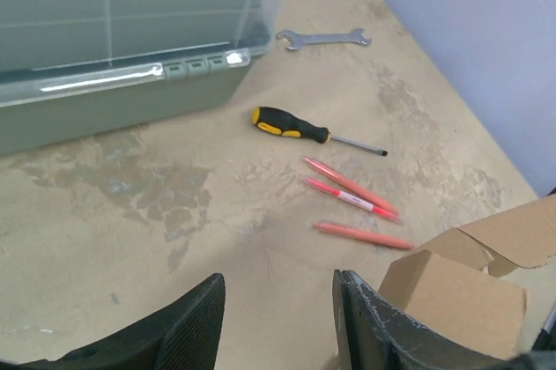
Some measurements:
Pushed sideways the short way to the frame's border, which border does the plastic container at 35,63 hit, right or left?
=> left
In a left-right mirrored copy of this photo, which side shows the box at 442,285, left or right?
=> left
